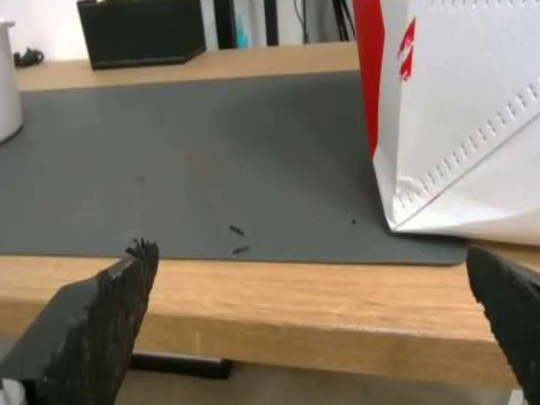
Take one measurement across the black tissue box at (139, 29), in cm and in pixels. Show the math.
Real size ≈ 23.0 cm
Opposite edges: (84, 36), (202, 22)
Size in pixels = √((202 - 84)² + (36 - 22)²) = 119 px
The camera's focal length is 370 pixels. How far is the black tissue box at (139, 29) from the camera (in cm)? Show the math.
Distance = focal length · real size / size in pixels = 370 · 23.0 / 119 = 71.5 cm
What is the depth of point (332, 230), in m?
0.265
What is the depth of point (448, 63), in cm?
20.1
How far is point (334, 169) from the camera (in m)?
0.328
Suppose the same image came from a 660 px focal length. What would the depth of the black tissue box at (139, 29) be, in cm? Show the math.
Distance = focal length · real size / size in pixels = 660 · 23.0 / 119 = 127.6 cm
